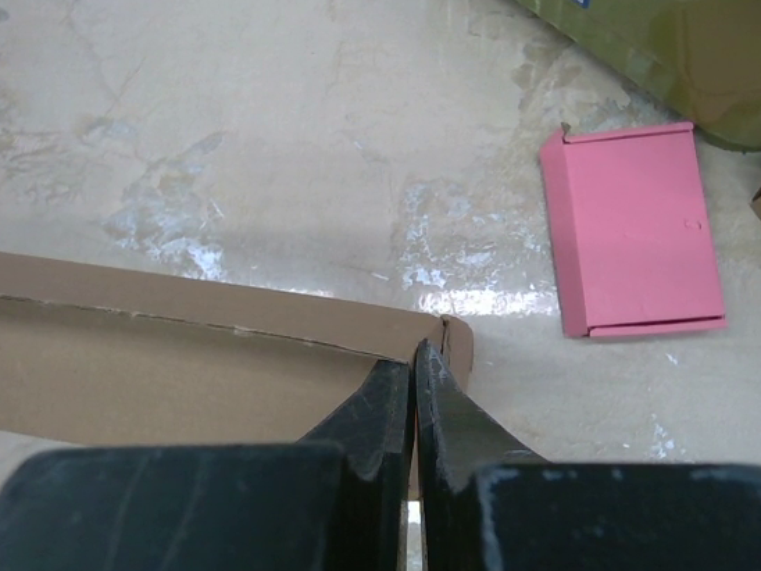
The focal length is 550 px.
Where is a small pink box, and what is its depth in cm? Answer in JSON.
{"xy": [636, 272], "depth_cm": 32.9}
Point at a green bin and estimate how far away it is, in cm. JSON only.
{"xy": [735, 34], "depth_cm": 25.2}
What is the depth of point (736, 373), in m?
0.34
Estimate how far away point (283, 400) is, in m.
0.18
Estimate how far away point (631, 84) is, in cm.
37.6
